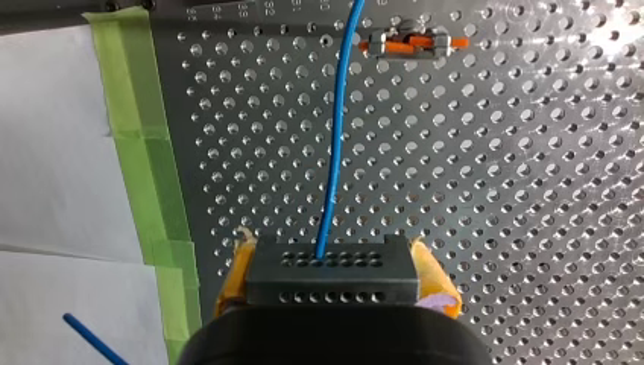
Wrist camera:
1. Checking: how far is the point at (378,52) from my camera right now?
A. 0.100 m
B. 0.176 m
B. 0.176 m
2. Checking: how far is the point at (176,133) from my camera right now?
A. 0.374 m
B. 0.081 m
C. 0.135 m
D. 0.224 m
A. 0.374 m
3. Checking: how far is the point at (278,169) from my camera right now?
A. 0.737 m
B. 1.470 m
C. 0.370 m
C. 0.370 m
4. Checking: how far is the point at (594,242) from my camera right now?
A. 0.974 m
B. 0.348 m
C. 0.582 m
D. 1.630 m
B. 0.348 m
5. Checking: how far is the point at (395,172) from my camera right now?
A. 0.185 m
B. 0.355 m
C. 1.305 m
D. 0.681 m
B. 0.355 m
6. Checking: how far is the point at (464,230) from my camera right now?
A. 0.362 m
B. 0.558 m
A. 0.362 m
